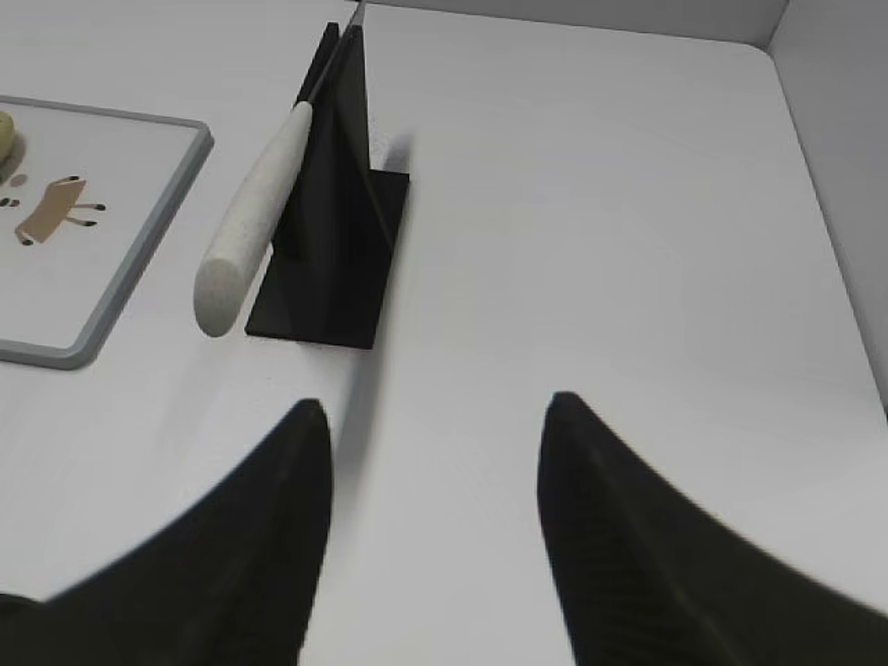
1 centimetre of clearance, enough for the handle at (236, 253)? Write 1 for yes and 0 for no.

0

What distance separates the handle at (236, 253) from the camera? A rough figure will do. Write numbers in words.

twenty-six centimetres

